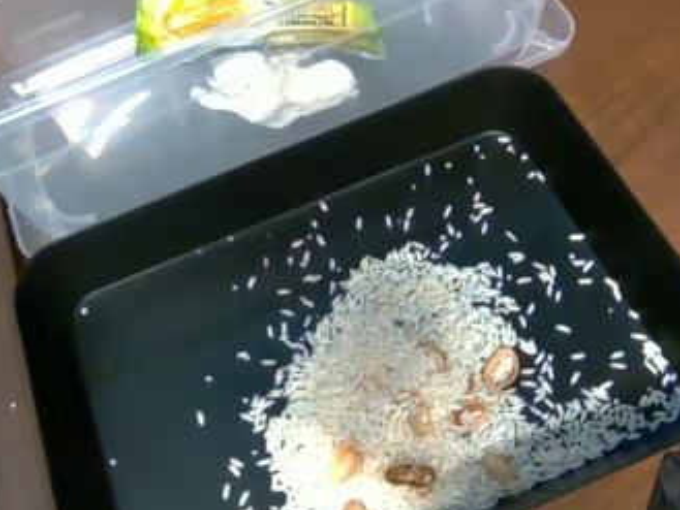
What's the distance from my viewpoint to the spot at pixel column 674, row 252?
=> The estimated depth of the spot at pixel column 674, row 252 from the camera is 0.276 metres.
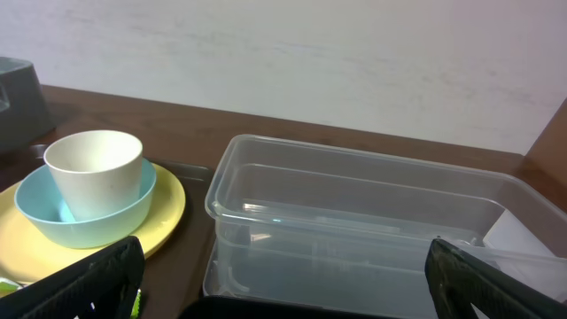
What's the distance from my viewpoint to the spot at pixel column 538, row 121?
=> The estimated depth of the spot at pixel column 538, row 121 from the camera is 0.601 metres.
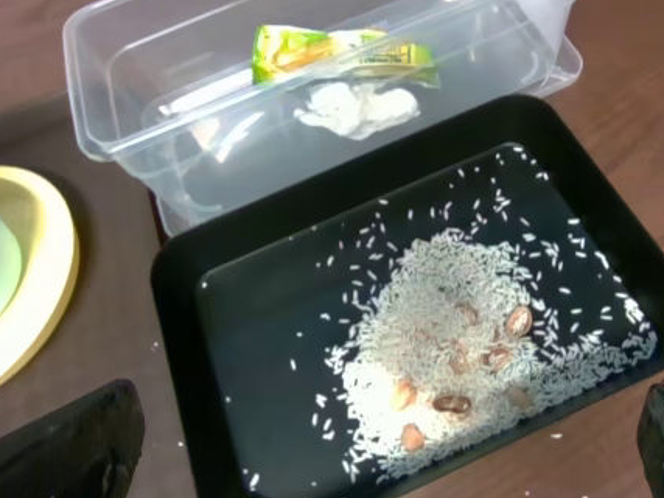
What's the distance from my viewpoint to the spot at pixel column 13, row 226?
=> The estimated depth of the spot at pixel column 13, row 226 from the camera is 0.388 metres.
